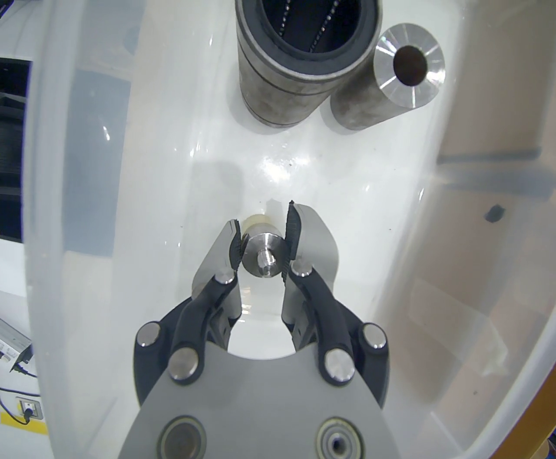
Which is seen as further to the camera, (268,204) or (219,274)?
(268,204)

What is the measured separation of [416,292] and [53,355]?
302 millimetres

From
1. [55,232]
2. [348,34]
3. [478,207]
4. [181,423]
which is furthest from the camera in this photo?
[55,232]

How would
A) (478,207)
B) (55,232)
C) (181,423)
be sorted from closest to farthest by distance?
(181,423), (478,207), (55,232)

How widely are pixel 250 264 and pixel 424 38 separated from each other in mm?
135

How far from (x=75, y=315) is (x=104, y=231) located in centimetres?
7.8

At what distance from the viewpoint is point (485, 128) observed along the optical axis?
115 mm

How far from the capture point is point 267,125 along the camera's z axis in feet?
0.447

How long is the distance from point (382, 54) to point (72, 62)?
181mm

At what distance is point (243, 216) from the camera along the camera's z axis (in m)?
0.148

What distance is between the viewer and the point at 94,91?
126 millimetres

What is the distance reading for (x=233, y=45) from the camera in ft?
0.406

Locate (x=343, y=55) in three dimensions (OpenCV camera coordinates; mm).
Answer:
(25, -57, 68)

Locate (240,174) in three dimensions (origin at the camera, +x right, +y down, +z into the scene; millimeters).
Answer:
(-21, -32, 142)

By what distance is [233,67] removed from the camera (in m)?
0.127

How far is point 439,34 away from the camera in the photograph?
5.16 inches

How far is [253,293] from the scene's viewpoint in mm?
162

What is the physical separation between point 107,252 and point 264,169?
12.9cm

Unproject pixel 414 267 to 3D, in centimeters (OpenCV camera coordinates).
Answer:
(11.1, 3.5, 15.5)

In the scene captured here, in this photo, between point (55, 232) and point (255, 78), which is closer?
point (255, 78)

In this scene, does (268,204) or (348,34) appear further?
(268,204)

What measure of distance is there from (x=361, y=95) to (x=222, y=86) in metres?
0.084

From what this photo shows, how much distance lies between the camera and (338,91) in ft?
0.400
